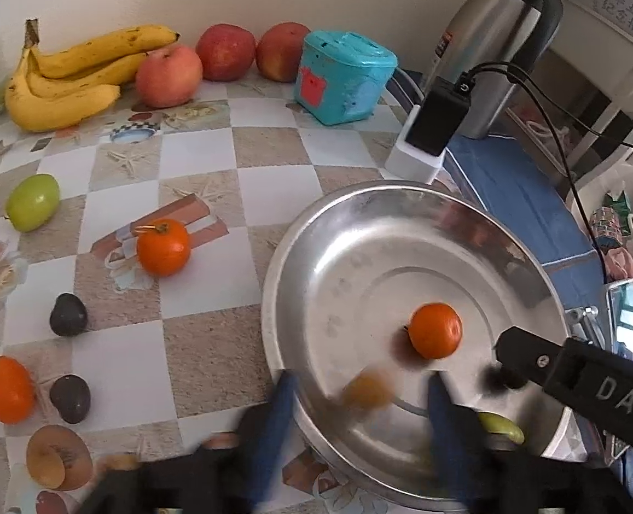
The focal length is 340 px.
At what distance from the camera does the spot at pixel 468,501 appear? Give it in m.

Somewhere near 0.055 metres.

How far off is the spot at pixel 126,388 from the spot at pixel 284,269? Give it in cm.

Straight line: 11.9 centimetres.

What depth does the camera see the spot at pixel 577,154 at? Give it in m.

Roughly 0.406 metres from the viewpoint.

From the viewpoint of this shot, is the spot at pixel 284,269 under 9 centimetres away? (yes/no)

no

